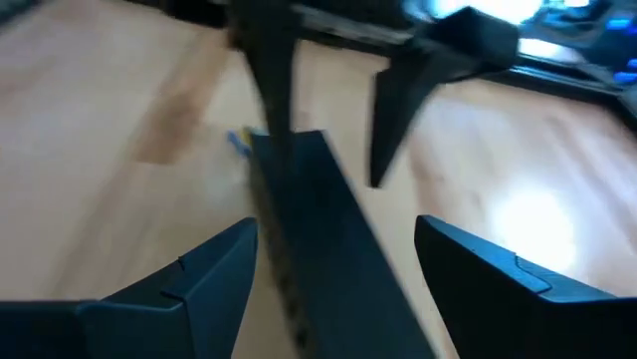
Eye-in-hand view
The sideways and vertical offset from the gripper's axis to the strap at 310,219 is 1.5cm left and 3.3cm down.
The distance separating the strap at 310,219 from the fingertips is 8.2cm.
